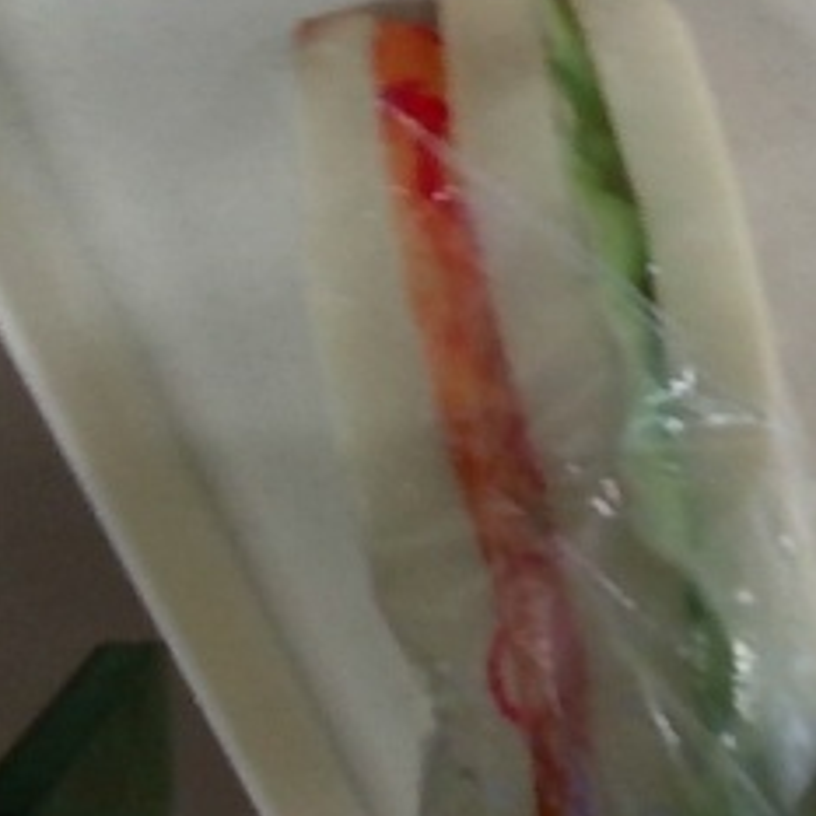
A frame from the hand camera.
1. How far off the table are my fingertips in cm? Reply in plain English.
The tips are 4.6 cm up.
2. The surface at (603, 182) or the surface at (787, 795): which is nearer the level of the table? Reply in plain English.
It's the surface at (603, 182).
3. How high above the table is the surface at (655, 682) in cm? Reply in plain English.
It's 6.7 cm up.
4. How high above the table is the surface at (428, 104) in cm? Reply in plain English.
It's 2.3 cm up.
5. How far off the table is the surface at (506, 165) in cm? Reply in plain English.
It's 3.2 cm up.
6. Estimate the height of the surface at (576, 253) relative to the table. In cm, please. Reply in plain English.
Its height is 3.8 cm.
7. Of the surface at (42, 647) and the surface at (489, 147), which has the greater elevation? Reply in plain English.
The surface at (489, 147) is higher.
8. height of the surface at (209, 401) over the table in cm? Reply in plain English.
It's 0.0 cm up.
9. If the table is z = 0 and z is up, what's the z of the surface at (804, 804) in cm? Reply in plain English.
It's 7.2 cm up.
